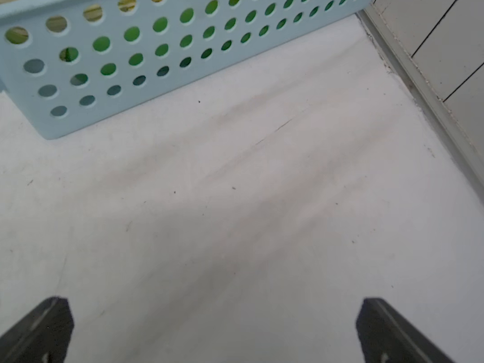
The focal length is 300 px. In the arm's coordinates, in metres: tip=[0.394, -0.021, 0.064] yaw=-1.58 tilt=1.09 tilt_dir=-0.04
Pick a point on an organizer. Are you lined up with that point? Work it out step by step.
Organizer: pixel (126, 36)
Where the gripper would land if lowered vertically: (207, 332)
Offset right in the picture ≈ -0.047 m
Offset up in the picture ≈ 0.114 m
Picture right, in the arm's axes = (cos(yaw), sin(yaw)) = (cos(-1.58), sin(-1.58)) = (-0.009, -1.000)
Picture up, in the arm's axes = (-sin(yaw), cos(yaw)) = (1.000, -0.009)
Move = offset right × picture right + offset up × picture up = -0.047 × (-0.009, -1.000) + 0.114 × (1.000, -0.009) = (0.114, 0.046) m
Goal = tip + move = (0.394, -0.021) + (0.114, 0.046) = (0.508, 0.025) m
Length of the move = √(0.114² + 0.046²) = 0.123 m
Lined up (within 0.02 m)? 0.123 ≥ 0.02, so no
